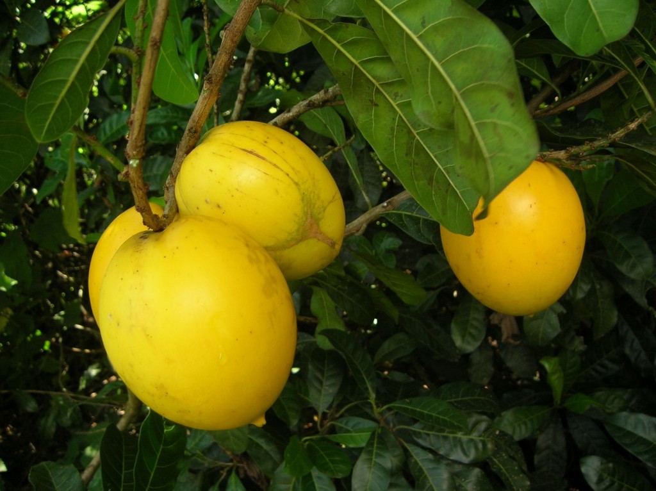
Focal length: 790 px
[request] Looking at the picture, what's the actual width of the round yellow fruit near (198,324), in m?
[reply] 0.085 m
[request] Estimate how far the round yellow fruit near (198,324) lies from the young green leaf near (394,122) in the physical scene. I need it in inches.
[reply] 5.2 in
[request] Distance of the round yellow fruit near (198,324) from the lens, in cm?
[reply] 34.0 cm
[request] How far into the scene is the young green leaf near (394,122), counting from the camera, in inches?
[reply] 14.8 in
